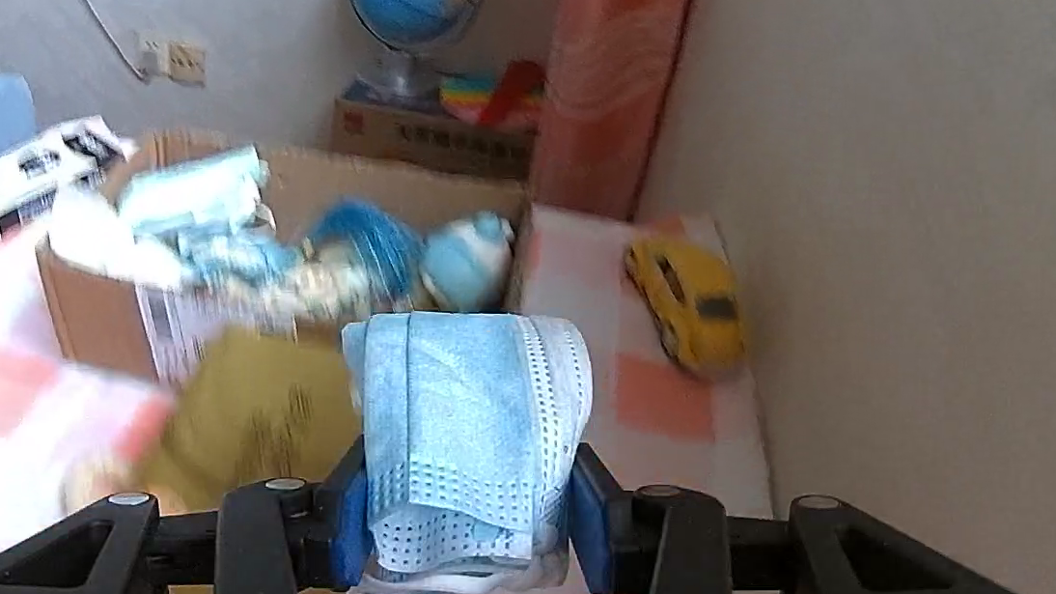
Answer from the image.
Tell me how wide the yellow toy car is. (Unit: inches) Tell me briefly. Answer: roughly 2.0 inches
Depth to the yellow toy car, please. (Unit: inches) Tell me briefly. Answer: The depth is 15.7 inches.
